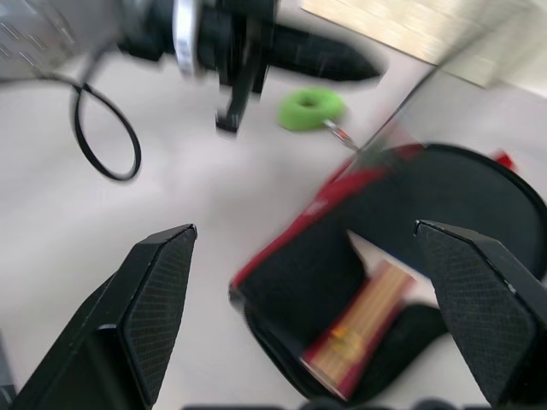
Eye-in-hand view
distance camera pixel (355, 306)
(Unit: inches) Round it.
9 in
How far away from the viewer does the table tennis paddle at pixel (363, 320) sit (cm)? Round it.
23 cm
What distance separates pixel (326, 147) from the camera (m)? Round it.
0.34 m
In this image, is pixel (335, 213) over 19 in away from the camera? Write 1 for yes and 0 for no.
0
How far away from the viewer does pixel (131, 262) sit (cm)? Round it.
7 cm
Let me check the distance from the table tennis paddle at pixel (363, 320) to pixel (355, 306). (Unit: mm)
12 mm
